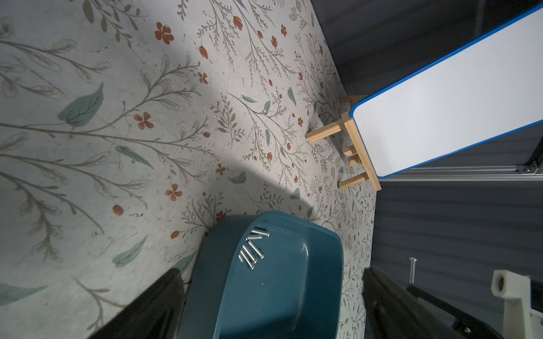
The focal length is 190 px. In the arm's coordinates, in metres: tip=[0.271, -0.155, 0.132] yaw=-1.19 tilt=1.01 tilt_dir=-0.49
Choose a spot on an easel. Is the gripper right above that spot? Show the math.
Easel: pixel (336, 125)
Where the gripper would land: (168, 239)
Gap right in the image ≈ 0.244 m
Gap up in the image ≈ 0.146 m
Image right, in the arm's axes = (cos(yaw), sin(yaw)) = (cos(-1.19), sin(-1.19)) = (0.372, -0.928)
Image up, in the arm's axes = (-sin(yaw), cos(yaw)) = (0.928, 0.372)
Move = gap right * image right + gap up * image up = 0.244 * (0.372, -0.928) + 0.146 * (0.928, 0.372) = (0.226, -0.172) m
Goal = tip + move = (0.271, -0.155) + (0.226, -0.172) = (0.497, -0.327) m
Distance to move = sqrt(0.226^2 + (-0.172)^2) = 0.284 m
Lined up (within 0.02 m)? 0.284 >= 0.02, so no
